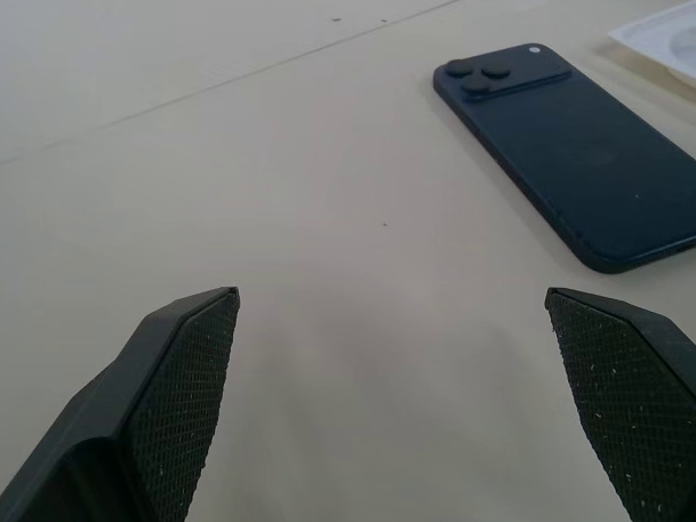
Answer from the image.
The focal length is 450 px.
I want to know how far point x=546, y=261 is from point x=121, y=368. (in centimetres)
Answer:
16.1 centimetres
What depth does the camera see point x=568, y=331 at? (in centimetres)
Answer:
9.4 centimetres
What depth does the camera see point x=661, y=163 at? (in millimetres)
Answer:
200 millimetres
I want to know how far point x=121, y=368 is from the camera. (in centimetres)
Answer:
6.5 centimetres
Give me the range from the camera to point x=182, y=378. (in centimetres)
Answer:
7.1 centimetres
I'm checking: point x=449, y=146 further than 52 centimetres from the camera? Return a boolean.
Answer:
False
